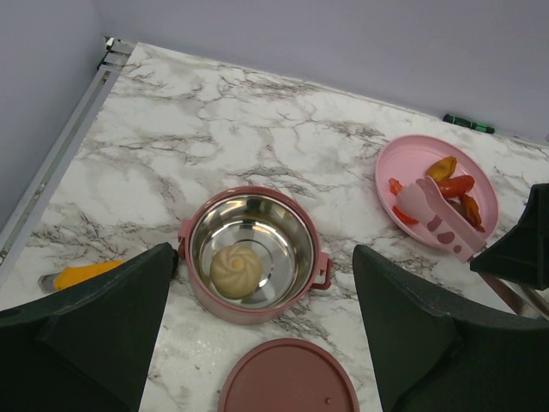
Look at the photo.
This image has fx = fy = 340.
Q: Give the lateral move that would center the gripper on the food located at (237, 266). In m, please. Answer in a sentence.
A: The side offset from the fingertips to the food located at (237, 266) works out to 0.04 m to the left.
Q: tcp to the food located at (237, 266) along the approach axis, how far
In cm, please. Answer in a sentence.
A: For the fingertips to be even with the food located at (237, 266), the arm must advance 11 cm.
